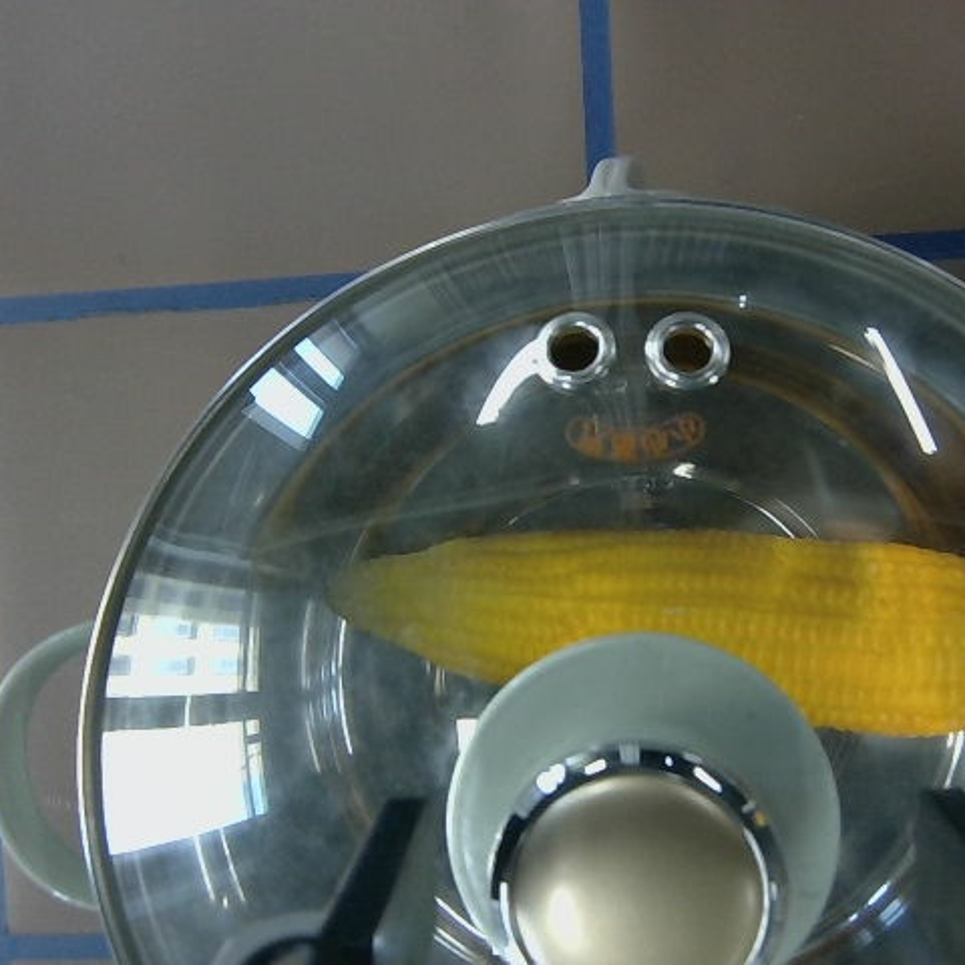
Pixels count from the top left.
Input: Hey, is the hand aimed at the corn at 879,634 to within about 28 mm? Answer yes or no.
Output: no
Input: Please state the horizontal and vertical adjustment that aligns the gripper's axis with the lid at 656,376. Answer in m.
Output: The gripper should go 0.001 m right and 0.078 m up.
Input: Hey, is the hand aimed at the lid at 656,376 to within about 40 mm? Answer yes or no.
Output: no
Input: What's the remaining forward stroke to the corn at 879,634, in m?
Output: Still 0.071 m.
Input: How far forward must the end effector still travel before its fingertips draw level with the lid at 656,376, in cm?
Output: Something like 7.2 cm.
